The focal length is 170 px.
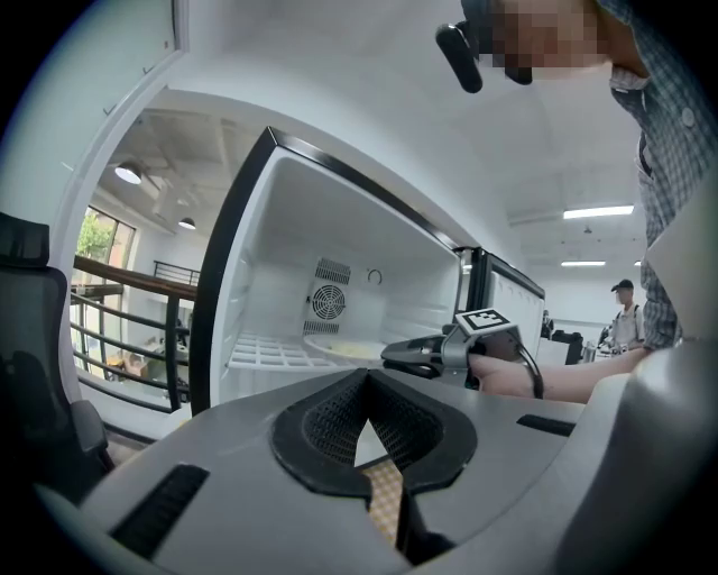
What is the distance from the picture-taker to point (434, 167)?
1504 mm

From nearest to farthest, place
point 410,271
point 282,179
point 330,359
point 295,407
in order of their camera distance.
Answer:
point 295,407, point 282,179, point 330,359, point 410,271

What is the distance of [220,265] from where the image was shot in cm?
12.1

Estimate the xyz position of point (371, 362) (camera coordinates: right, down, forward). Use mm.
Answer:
(15, 123, 261)

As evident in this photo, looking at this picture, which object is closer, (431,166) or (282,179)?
(282,179)

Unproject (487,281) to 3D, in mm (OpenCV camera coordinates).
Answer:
(253, -9, 299)

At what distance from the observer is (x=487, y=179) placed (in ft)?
7.478

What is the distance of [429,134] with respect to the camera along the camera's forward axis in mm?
1447

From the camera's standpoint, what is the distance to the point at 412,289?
42.0cm

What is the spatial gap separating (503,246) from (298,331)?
3.706 meters

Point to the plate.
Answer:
(337, 348)

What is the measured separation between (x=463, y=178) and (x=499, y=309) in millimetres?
2374

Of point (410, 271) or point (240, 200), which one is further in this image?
point (410, 271)

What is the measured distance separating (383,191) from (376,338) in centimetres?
38.0

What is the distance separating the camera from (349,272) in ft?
1.405

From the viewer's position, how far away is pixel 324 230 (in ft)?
1.018

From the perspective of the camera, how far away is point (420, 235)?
0.273 m

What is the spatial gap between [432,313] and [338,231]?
0.865 feet
